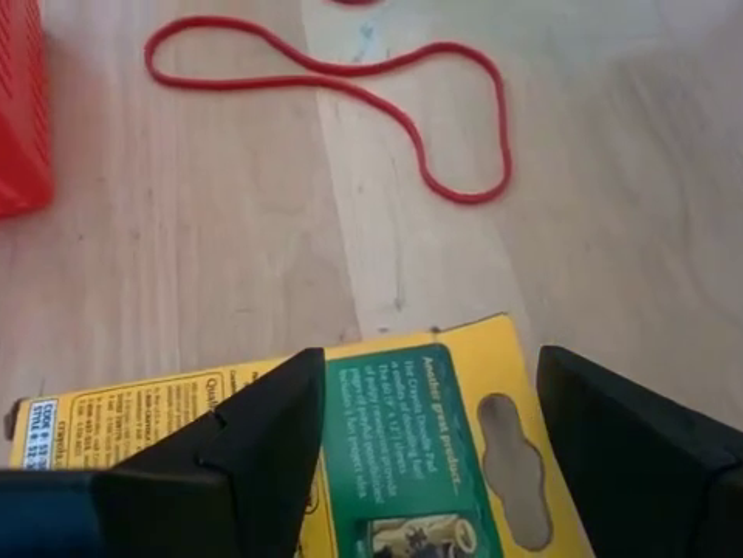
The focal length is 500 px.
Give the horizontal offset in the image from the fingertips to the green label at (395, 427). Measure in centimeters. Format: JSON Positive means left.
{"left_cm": 0.7}

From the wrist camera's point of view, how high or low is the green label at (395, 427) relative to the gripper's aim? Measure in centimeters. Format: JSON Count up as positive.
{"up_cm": -1.6}

